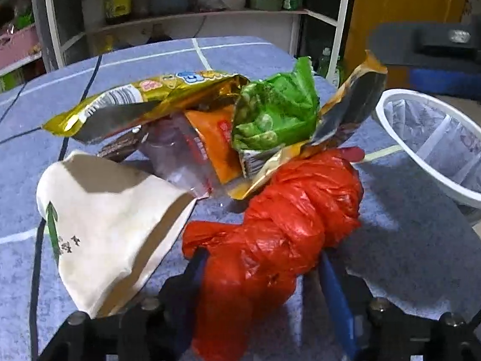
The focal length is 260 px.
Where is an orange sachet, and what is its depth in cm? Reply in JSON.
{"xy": [212, 144], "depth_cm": 13.2}
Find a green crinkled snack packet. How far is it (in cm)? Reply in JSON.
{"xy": [280, 110], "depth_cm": 12.9}
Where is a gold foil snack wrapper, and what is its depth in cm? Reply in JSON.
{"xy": [148, 97], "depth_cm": 10.1}
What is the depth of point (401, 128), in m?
0.405
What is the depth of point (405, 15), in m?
0.905
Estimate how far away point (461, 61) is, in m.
0.063
